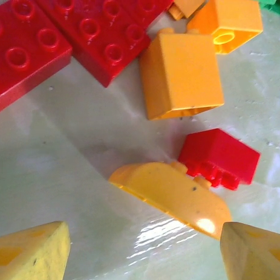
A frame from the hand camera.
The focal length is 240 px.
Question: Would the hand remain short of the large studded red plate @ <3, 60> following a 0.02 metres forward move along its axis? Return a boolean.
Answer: true

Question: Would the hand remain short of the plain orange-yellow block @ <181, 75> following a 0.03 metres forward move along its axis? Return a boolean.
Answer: true

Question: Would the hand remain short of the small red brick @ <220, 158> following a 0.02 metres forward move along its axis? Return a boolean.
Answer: true

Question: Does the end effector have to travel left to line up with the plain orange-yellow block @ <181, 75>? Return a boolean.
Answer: false

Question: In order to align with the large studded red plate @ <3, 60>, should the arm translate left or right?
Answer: left

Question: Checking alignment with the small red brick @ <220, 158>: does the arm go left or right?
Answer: right

